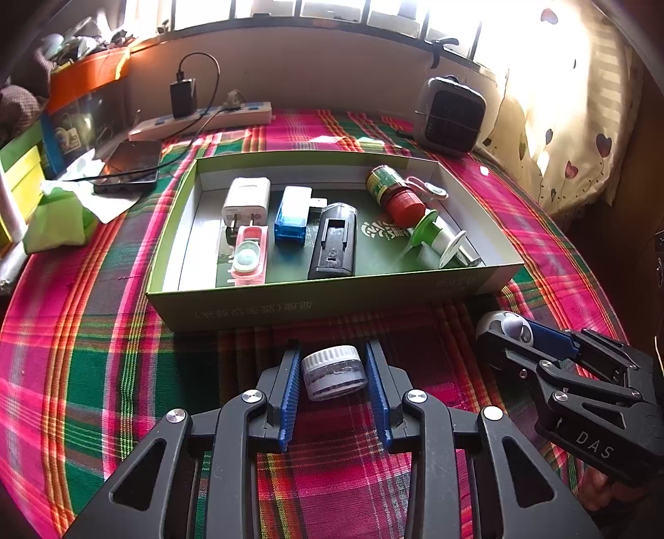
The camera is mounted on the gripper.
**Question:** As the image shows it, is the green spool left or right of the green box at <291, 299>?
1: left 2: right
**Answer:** 2: right

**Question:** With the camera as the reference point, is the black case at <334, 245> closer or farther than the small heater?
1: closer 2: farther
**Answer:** 1: closer

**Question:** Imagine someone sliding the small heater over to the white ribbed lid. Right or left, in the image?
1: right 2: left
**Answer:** 2: left

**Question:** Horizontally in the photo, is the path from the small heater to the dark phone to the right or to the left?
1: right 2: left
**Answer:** 2: left

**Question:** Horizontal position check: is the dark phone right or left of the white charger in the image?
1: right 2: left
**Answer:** 2: left

